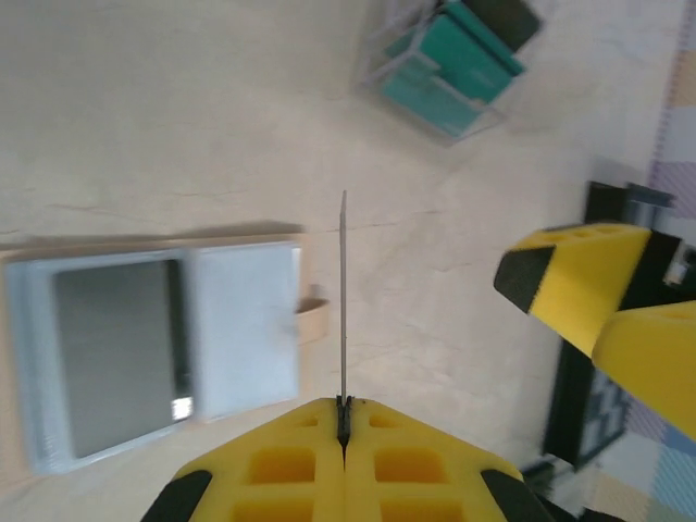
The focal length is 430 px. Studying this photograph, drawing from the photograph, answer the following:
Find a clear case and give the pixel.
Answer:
(383, 67)

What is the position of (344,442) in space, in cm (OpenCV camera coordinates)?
(0.0, 3.0, 7.0)

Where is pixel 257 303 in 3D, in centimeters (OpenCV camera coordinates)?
(-4.7, 2.3, 23.6)

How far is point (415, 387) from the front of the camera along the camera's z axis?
36.0 centimetres

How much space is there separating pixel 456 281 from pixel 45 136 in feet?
0.993

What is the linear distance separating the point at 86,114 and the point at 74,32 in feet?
0.106

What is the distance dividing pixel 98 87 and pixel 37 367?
122mm

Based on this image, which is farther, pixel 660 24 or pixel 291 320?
pixel 660 24

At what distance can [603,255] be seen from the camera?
6.55 inches

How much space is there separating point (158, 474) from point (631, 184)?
0.536 meters

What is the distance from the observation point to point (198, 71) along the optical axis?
20.7 centimetres

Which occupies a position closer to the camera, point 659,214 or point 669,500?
point 659,214

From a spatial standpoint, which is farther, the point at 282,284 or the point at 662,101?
the point at 662,101

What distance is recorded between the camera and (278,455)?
0.229 ft

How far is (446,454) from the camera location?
6.7 cm

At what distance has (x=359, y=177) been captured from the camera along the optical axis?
282 mm

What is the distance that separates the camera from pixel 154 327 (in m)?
0.204

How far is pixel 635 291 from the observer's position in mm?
172
